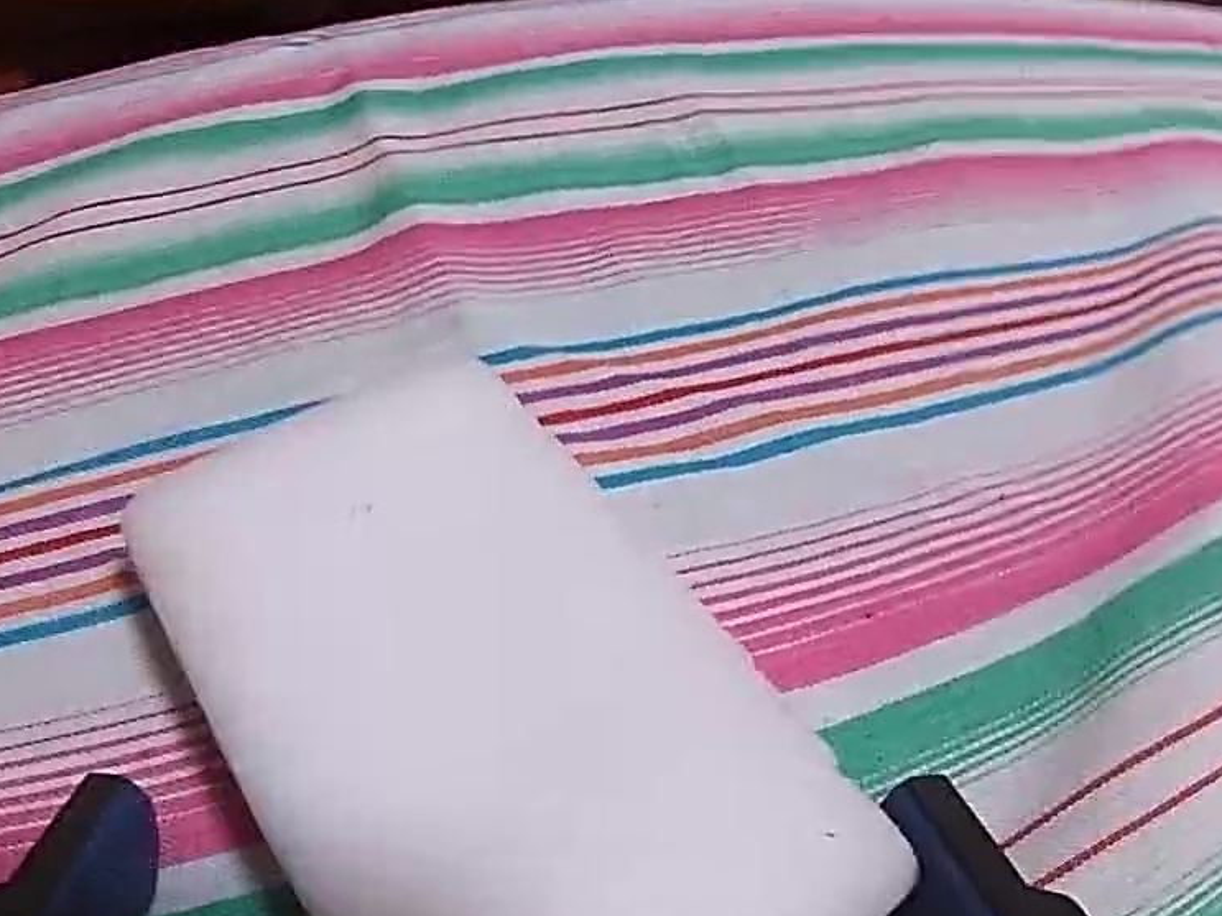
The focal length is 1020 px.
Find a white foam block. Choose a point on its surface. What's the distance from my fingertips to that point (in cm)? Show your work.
Where the fingertips would meet: at (519, 786), depth ≈ 12.9 cm
White foam block: at (522, 750), depth ≈ 10.4 cm
Ahead = object depth − fingertip depth = 10.4 − 12.9 = -2.5 cm
Right of the fingertips ≈ 0.0 cm
Down from the fingertips ≈ -1.1 cm
Distance = √(ahead² + right² + down²) = √((-2.5)² + 0.0² + (-1.1)²) = 2.7 cm
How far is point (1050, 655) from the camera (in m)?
0.128
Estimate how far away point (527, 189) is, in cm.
20.0
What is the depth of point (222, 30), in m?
0.304
